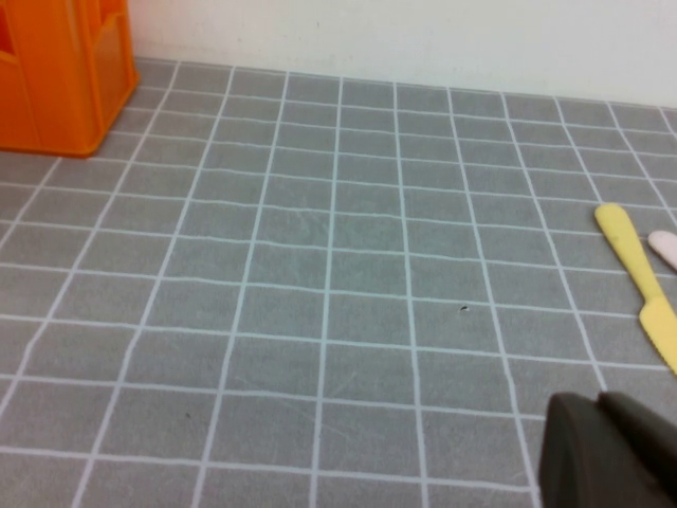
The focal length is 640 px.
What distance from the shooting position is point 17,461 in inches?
10.76

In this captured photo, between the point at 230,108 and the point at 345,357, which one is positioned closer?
the point at 345,357

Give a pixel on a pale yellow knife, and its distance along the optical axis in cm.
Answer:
(640, 283), 38.5 cm

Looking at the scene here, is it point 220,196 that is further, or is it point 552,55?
point 552,55

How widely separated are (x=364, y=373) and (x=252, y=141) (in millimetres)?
218

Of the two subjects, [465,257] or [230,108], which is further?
[230,108]

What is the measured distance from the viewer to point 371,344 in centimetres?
33.7

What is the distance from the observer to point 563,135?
50.8cm

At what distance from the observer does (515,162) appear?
475 mm

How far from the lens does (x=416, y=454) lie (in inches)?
11.51

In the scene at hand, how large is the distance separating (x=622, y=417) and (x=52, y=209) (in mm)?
369

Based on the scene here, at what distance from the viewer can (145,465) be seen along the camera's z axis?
27.7cm

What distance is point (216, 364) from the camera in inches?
12.55

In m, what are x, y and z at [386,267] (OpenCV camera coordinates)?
(0.030, 0.000, 0.381)

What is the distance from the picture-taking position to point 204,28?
52.2 cm

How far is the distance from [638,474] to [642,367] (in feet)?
0.932

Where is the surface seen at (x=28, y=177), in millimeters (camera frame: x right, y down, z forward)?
(-197, -58, 414)

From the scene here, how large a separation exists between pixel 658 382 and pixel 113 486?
0.270 meters
